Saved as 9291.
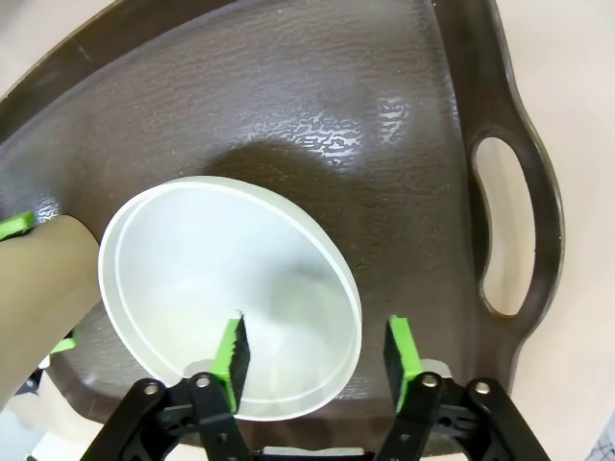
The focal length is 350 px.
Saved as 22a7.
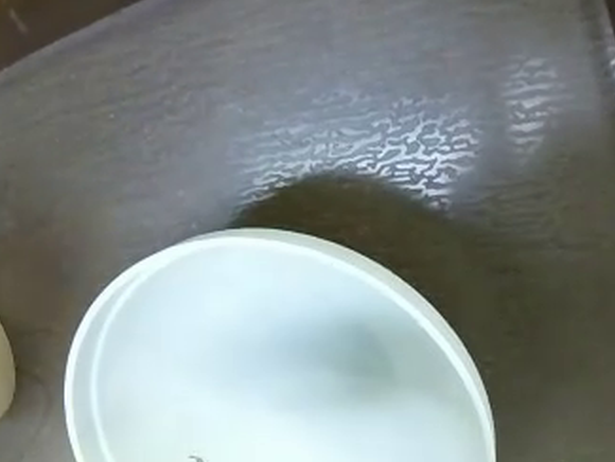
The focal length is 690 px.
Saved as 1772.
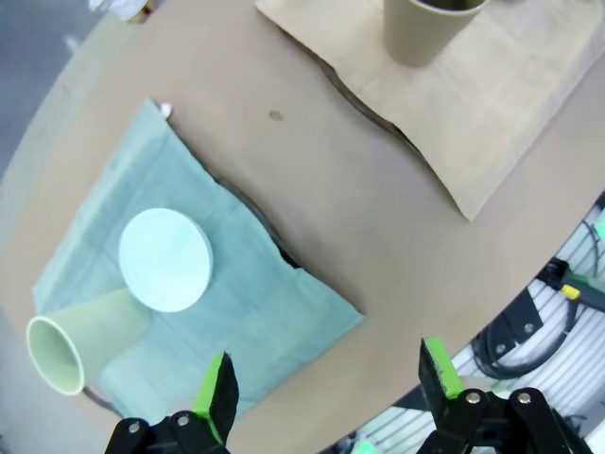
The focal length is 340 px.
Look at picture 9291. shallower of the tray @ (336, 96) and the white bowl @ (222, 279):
the tray
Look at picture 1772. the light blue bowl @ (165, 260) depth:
35.0 cm
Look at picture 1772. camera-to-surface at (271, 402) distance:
42.4 cm
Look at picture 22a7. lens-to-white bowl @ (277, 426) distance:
21.1 cm
